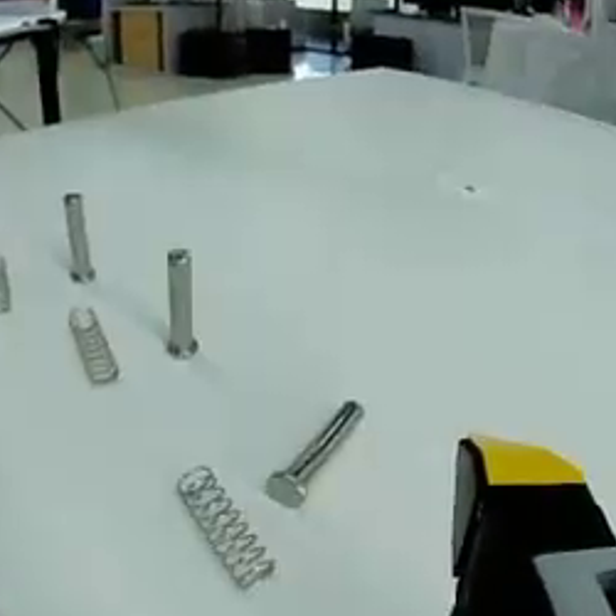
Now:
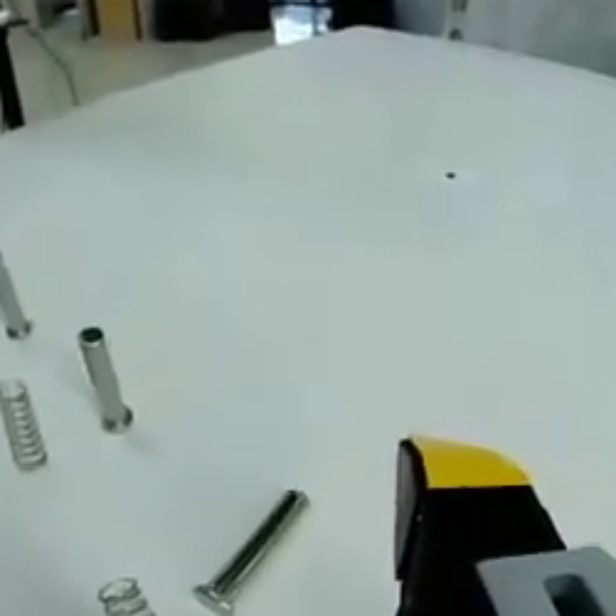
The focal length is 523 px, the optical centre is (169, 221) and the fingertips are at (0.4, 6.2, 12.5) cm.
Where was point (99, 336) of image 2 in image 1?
[185, 256]
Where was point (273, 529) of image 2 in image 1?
[336, 431]
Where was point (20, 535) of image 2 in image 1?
[95, 438]
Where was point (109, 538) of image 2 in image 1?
[180, 438]
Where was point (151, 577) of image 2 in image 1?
[222, 469]
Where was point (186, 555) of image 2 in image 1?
[256, 452]
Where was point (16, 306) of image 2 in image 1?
[84, 252]
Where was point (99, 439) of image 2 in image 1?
[166, 363]
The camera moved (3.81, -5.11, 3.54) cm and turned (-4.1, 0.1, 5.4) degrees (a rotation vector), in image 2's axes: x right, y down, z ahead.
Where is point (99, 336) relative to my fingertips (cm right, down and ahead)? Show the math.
In image 1: (185, 256)
Lens distortion: small
With the camera's turn undone = (185, 256) rotated by (4.1, -0.1, -5.4) degrees = (186, 217)
Parallax in y = 217 - 336 = -119 px
Pixels from centre = 217 - 221 = -4 px
Depth = (focal length · move down - pixels from centre · move ahead) / parallax = (523 · (-5.11) - (-4) · 3.54) / (-119) = (-2672.53 - (-14.16)) / (-119) = -2658.37 / (-119) = 22.3 cm
Right of the camera = (x - centre x) · depth / focal length = (99 - 169) · 22.3 / 523 = -3.0 cm
Down from the camera = (y - centre y) · depth / focal length = (336 - 221) · 22.3 / 523 = 4.9 cm
Offset = (right, down, depth) - fingertips = (-3.0, 4.9, 22.3) - (0.4, 6.2, 12.5) = (-3.4, -1.3, 9.8) cm
Is that point where the fingertips would close? no
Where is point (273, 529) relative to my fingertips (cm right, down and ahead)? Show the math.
In image 1: (336, 431)
Lens distortion: too large to triangulate
Estimated depth ≈ 17.6 cm
Right of the camera ≈ 4.0 cm
Down from the camera ≈ 12.0 cm
Offset = (right, down, depth) - fingertips = (4.0, 12.0, 17.6) - (0.4, 6.2, 12.5) = (3.6, 5.8, 5.1) cm
Is that point where the fingertips would close? no
